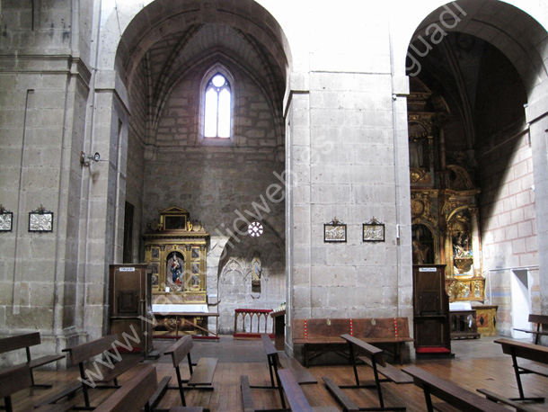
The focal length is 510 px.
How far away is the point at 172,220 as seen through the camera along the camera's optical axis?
49.9ft

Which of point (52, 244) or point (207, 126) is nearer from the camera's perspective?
point (52, 244)

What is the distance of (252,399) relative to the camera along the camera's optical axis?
5.96 metres

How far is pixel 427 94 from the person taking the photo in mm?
14602

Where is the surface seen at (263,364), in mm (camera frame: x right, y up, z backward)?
(-173, -2658, -8539)

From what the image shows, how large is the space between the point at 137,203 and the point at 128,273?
236 inches

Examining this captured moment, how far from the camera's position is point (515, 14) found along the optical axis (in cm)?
1028

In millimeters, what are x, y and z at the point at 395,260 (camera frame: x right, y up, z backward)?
(2150, -960, -9000)

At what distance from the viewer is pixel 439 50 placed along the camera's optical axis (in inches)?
585

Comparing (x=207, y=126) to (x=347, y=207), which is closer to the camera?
(x=347, y=207)

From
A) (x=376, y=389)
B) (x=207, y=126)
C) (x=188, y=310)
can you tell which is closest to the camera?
(x=376, y=389)

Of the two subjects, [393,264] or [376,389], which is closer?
[376,389]

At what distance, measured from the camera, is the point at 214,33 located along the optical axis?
15.5 m

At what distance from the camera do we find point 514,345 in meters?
5.68

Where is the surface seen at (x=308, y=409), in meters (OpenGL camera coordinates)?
(0.28, -1.64, -4.11)

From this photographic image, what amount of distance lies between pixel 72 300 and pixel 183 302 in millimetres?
6228

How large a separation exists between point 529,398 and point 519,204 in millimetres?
7958

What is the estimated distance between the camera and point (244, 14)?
33.8ft

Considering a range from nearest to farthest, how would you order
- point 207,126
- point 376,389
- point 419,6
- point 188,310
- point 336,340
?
point 376,389
point 336,340
point 419,6
point 188,310
point 207,126

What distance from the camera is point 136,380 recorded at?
394cm

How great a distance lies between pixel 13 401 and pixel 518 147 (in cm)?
1228

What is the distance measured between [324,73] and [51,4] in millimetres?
4940

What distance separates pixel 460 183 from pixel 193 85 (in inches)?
345
